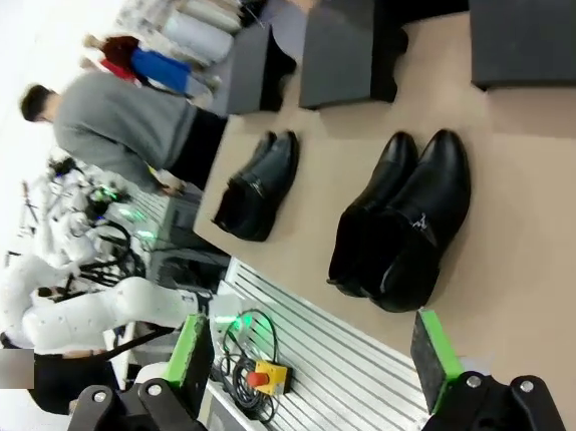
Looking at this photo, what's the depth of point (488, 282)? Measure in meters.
Around 0.413 m.
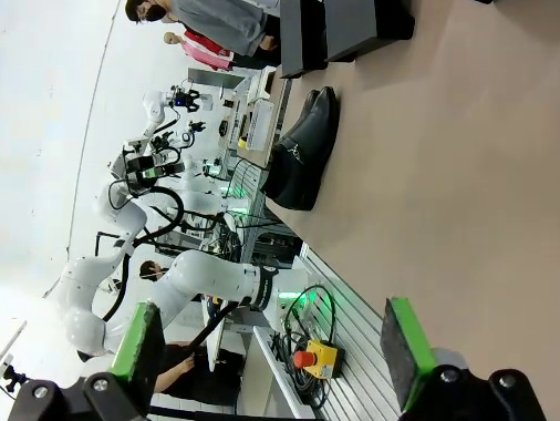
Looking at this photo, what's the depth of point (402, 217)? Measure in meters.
Around 0.524 m.
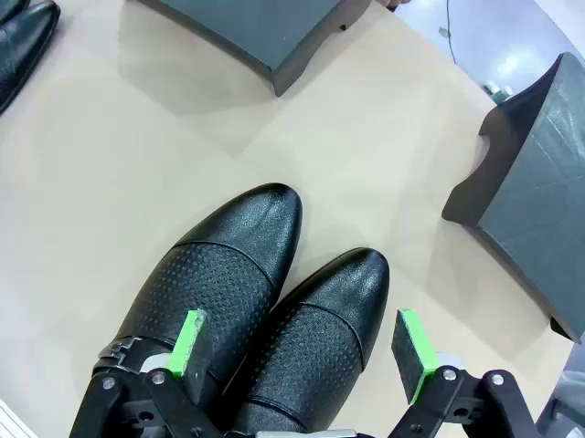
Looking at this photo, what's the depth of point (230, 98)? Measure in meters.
Around 0.275 m.
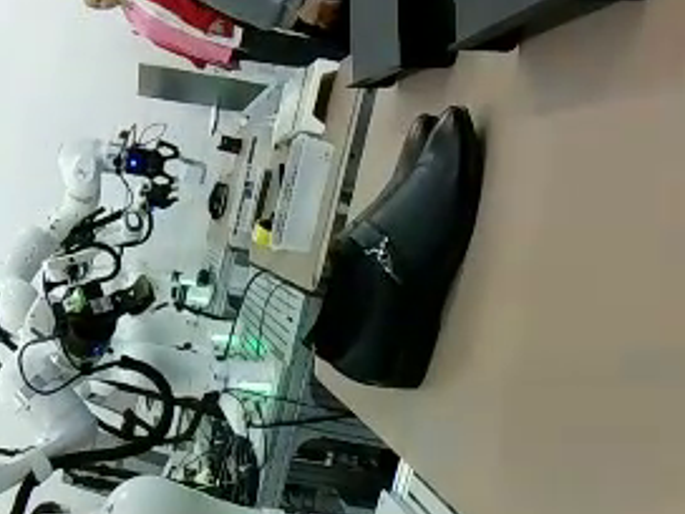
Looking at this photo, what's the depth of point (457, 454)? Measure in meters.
Around 0.730 m.
